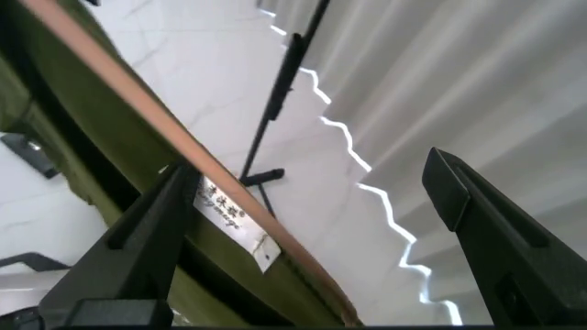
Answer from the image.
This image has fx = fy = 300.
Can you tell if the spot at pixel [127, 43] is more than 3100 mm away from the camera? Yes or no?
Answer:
no
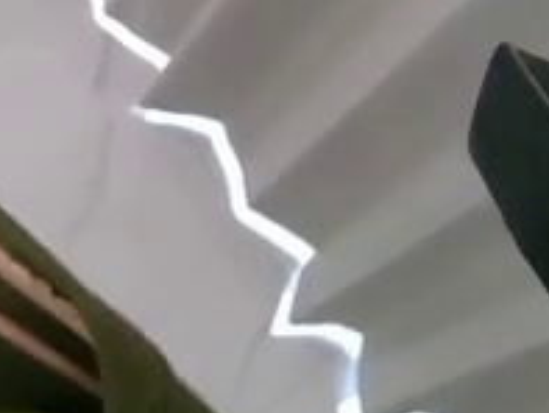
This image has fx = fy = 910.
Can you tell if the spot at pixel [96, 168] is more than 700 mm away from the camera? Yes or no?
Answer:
yes
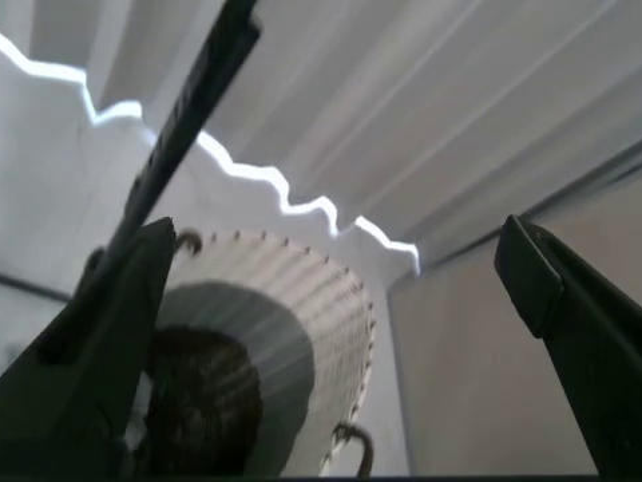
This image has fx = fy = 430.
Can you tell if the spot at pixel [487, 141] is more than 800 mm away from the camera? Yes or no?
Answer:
yes
